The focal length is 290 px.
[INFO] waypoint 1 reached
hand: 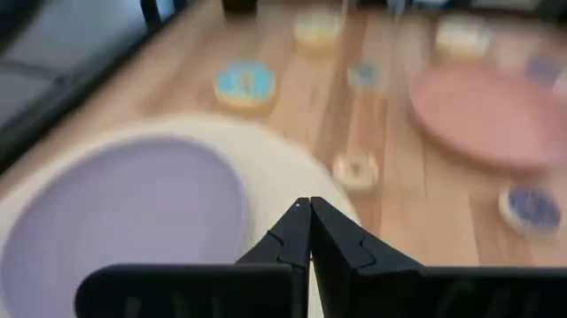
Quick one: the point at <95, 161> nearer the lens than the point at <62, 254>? no
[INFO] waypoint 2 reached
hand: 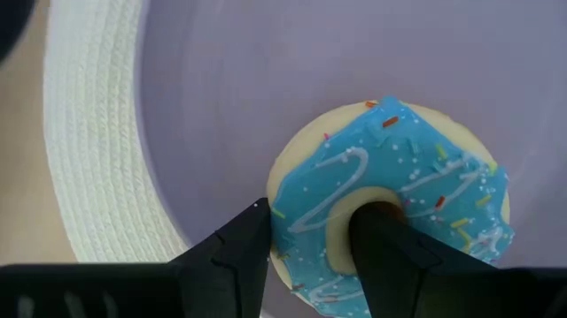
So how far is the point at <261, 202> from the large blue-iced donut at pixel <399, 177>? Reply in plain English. The point at <261, 202> and the large blue-iced donut at pixel <399, 177> are 4.6 cm apart.
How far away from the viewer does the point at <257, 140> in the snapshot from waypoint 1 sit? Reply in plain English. The point at <257, 140> in the snapshot from waypoint 1 has a depth from the camera of 33.8 cm.
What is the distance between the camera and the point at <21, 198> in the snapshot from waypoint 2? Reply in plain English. Relative to the camera, the point at <21, 198> in the snapshot from waypoint 2 sits at a depth of 14.6 cm.
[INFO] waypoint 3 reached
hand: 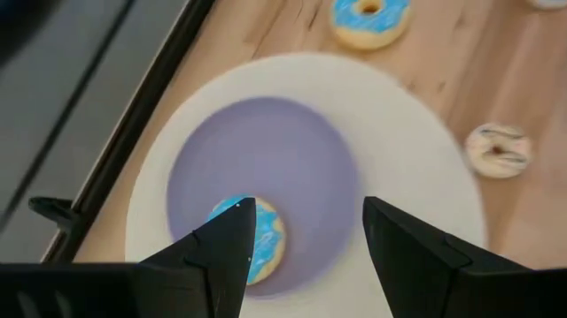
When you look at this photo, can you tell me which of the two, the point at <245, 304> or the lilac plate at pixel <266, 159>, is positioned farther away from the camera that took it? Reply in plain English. Out of the point at <245, 304> and the lilac plate at pixel <266, 159>, the one further from the camera is the lilac plate at pixel <266, 159>.
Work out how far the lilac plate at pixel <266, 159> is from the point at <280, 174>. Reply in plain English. The segment joining the lilac plate at pixel <266, 159> and the point at <280, 174> has a length of 2.2 cm.
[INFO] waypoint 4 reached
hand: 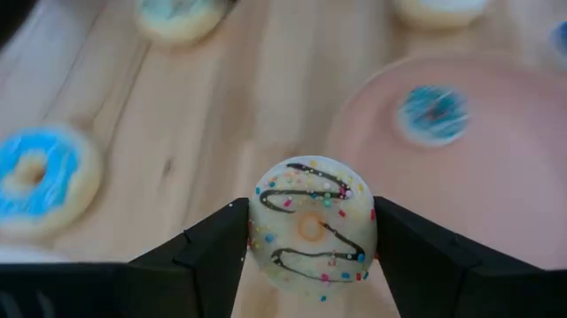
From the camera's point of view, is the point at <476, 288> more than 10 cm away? no
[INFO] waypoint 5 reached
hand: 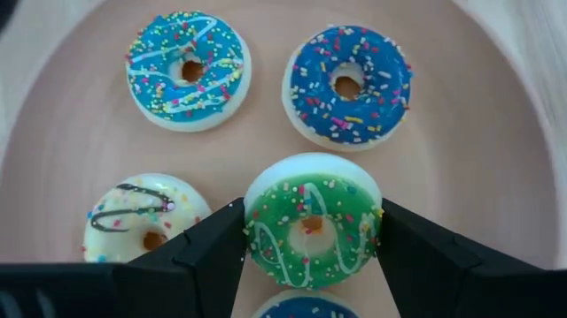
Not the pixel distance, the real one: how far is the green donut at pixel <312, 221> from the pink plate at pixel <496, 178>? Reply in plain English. The pink plate at pixel <496, 178> lies at a distance from the green donut at pixel <312, 221> of about 6.6 cm.
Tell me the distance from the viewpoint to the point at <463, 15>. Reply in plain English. In this image, the depth of the point at <463, 15> is roughly 9.6 cm.
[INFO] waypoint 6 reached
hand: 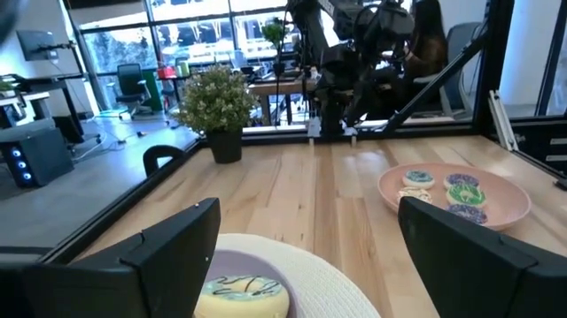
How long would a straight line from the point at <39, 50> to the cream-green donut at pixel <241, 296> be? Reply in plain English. Going straight from the point at <39, 50> to the cream-green donut at pixel <241, 296> covers 470.0 cm.
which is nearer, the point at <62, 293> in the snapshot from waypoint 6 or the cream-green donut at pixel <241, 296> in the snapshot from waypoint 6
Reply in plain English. Of the point at <62, 293> in the snapshot from waypoint 6 and the cream-green donut at pixel <241, 296> in the snapshot from waypoint 6, the lower depth value goes to the point at <62, 293> in the snapshot from waypoint 6.
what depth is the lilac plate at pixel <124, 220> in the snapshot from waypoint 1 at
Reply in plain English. The lilac plate at pixel <124, 220> in the snapshot from waypoint 1 sits 26.2 cm from the camera.
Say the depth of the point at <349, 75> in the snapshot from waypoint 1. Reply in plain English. The camera depth at the point at <349, 75> in the snapshot from waypoint 1 is 43.5 cm.
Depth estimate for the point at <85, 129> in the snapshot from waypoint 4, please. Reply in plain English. The point at <85, 129> in the snapshot from waypoint 4 appears at a camera distance of 24.2 cm.
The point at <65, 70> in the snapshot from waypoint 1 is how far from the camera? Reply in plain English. The point at <65, 70> in the snapshot from waypoint 1 sits 41.1 cm from the camera.
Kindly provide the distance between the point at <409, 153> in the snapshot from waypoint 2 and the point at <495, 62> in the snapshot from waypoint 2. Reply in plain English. The point at <409, 153> in the snapshot from waypoint 2 and the point at <495, 62> in the snapshot from waypoint 2 sit about 6.0 cm from each other.
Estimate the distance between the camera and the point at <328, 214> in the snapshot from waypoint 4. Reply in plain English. Measured from the camera, the point at <328, 214> in the snapshot from waypoint 4 is 9.0 cm away.
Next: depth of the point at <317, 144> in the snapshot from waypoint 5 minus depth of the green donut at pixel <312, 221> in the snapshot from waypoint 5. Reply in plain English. Seen from the camera, the point at <317, 144> in the snapshot from waypoint 5 lies further off than the green donut at pixel <312, 221> in the snapshot from waypoint 5 by about 2.3 cm.
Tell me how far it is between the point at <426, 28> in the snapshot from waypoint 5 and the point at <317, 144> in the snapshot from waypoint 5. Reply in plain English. The vector from the point at <426, 28> in the snapshot from waypoint 5 to the point at <317, 144> in the snapshot from waypoint 5 has a length of 5.8 cm.
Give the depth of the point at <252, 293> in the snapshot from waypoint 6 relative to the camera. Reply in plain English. From the lens, the point at <252, 293> in the snapshot from waypoint 6 is about 23.5 cm away.
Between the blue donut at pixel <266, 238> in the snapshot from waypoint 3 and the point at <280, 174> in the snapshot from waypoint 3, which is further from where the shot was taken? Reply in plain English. Between the point at <280, 174> in the snapshot from waypoint 3 and the blue donut at pixel <266, 238> in the snapshot from waypoint 3, the object deeper in the scene is the point at <280, 174> in the snapshot from waypoint 3.
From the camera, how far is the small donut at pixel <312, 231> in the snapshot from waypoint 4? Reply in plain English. Relative to the camera, the small donut at pixel <312, 231> in the snapshot from waypoint 4 sits at a depth of 9.0 cm.
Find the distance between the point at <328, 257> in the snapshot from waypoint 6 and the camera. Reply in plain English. The picture puts the point at <328, 257> in the snapshot from waypoint 6 at a depth of 33.9 cm.
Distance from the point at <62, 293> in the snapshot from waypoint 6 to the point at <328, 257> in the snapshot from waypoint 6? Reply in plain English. Straight-line distance, the point at <328, 257> in the snapshot from waypoint 6 to the point at <62, 293> in the snapshot from waypoint 6: 32.3 cm.
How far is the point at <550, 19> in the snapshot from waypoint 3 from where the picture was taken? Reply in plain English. The point at <550, 19> in the snapshot from waypoint 3 appears at a camera distance of 27.0 cm.
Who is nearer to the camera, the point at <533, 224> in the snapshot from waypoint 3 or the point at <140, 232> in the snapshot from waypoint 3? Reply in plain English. In the comparison between the point at <533, 224> in the snapshot from waypoint 3 and the point at <140, 232> in the snapshot from waypoint 3, the closer to the camera is the point at <533, 224> in the snapshot from waypoint 3.
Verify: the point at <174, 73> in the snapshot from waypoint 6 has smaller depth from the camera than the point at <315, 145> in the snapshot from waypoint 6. no
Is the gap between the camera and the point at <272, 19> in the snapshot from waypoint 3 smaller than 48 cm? yes
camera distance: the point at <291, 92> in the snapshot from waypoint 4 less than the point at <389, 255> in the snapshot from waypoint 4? no
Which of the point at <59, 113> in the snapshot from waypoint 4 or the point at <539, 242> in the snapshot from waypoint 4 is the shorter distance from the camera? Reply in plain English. Of the point at <59, 113> in the snapshot from waypoint 4 and the point at <539, 242> in the snapshot from waypoint 4, the one in front from the camera's view is the point at <539, 242> in the snapshot from waypoint 4.
